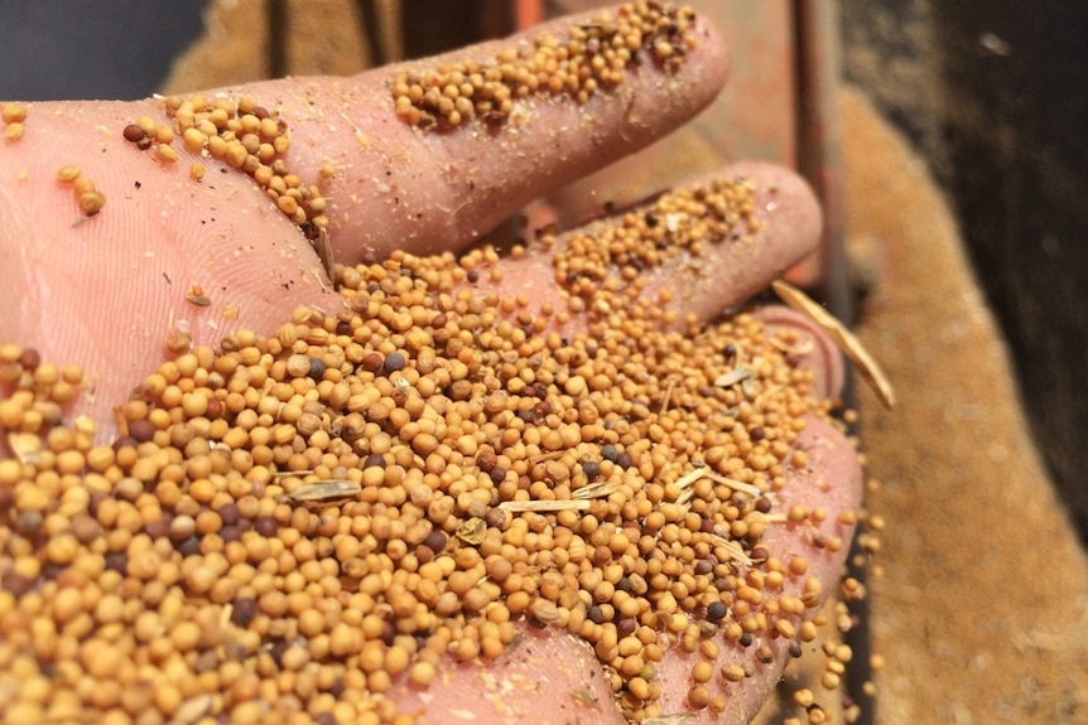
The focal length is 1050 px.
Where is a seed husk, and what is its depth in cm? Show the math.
Pixel: (839, 339)
Opposite edges: (780, 280), (894, 406)
Size in pixels = sqrt((894 - 780)^2 + (406 - 280)^2) = 170 px
True size ≈ 2.4 cm
Distance from the camera = focal length * true size / size in pixels = 1050 * 2.4 / 170 = 14.8 cm
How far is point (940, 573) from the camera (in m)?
0.18
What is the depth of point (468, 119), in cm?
12.8
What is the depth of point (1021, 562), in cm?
18.3
